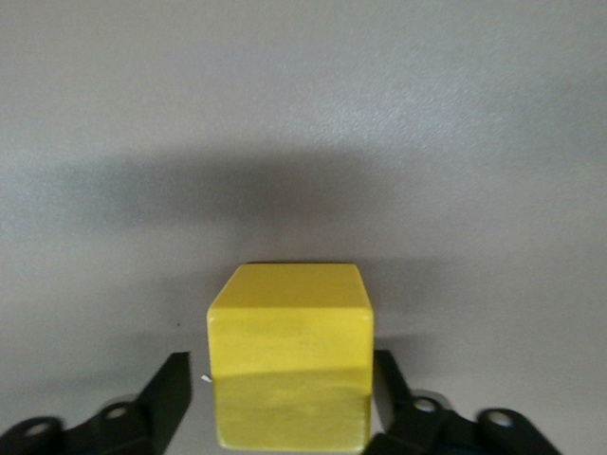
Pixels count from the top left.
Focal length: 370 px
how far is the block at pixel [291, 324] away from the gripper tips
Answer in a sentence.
Measured at the fingertips, my distance to the block at pixel [291, 324] is 0.057 meters.
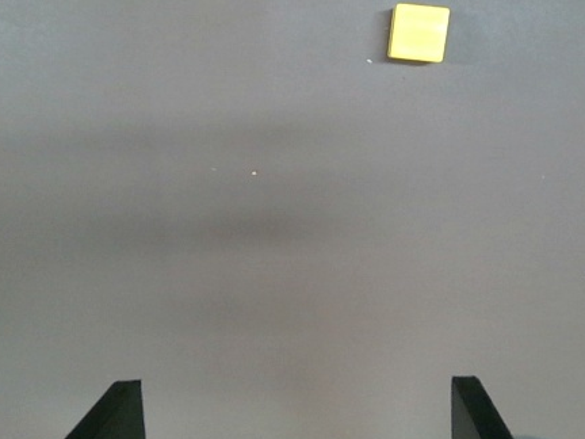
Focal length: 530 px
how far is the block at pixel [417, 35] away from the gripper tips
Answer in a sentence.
Measured at the fingertips, my distance to the block at pixel [417, 35] is 0.408 meters.
